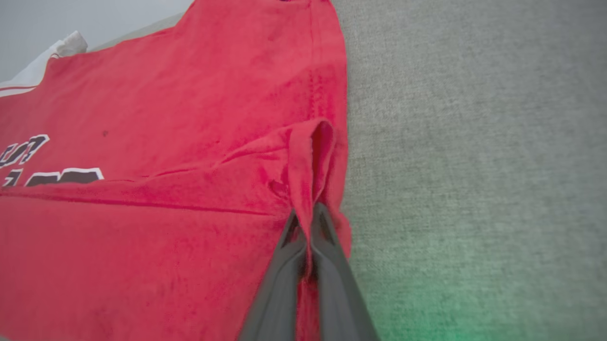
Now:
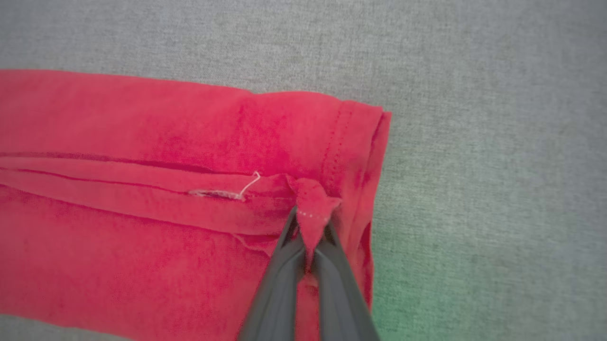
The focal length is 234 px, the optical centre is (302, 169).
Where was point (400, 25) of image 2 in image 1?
[396, 113]
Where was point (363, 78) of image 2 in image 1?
[368, 188]
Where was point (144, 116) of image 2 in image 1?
[130, 280]
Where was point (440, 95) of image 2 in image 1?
[473, 191]
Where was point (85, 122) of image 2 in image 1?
[76, 292]
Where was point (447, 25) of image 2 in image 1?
[452, 99]
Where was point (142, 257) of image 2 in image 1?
out of view
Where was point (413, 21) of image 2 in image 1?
[409, 104]
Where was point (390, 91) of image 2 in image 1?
[405, 198]
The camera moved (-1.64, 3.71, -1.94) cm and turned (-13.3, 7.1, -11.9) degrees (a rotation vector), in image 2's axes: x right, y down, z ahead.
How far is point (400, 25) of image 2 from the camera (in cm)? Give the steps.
Match in image 1: (396, 113)
Lens distortion: small
Corrected for the turn = (396, 113) rotated by (13.3, -7.1, 11.9) degrees = (385, 75)
Shift in y = 75 - 25 = 50 px
Pixels from centre = 75 - 169 = -94 px
Depth = (focal length * move down - pixels from centre * move ahead) / shift = (234 * 3.71 - (-94) * (-1.94)) / 50 = (868.14 - 182.36) / 50 = 685.78 / 50 = 13.7 cm
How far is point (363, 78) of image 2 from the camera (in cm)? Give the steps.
Match in image 1: (368, 188)
Lens distortion: small
Corrected for the turn = (368, 188) rotated by (13.3, -7.1, 11.9) degrees = (338, 144)
Shift in y = 144 - 78 = 66 px
Pixels from centre = 144 - 169 = -25 px
Depth = (focal length * move down - pixels from centre * move ahead) / shift = (234 * 3.71 - (-25) * (-1.94)) / 66 = (868.14 - 48.5) / 66 = 819.64 / 66 = 12.4 cm
